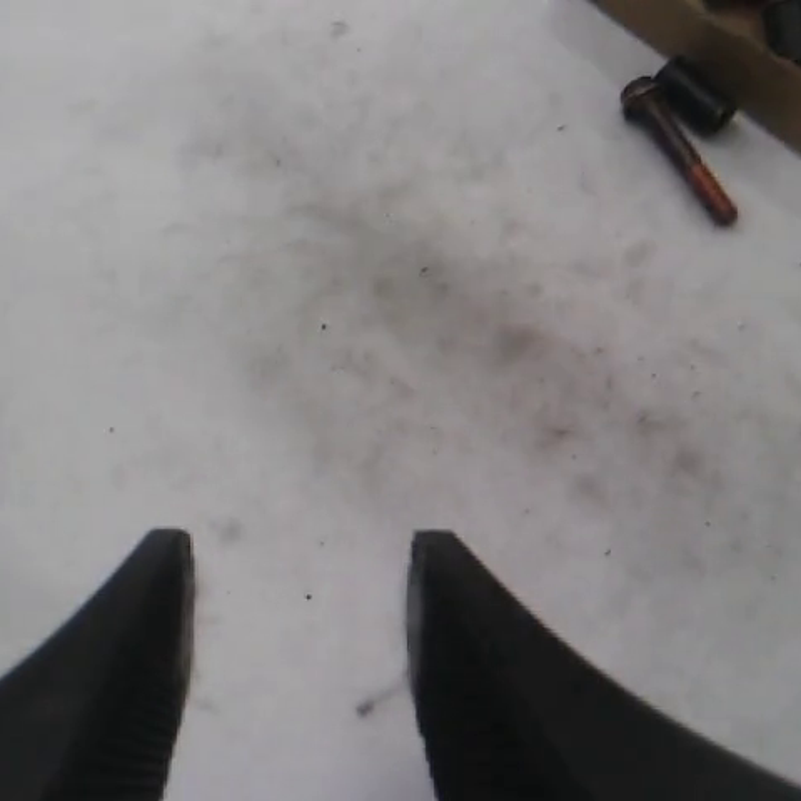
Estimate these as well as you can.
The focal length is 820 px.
Give the true size of the black sleeve along its longest axis. Report lengths in centimeters.

3.8 centimetres.

What is the depth value of the loose bolt (centimeters)?

35.6 centimetres.

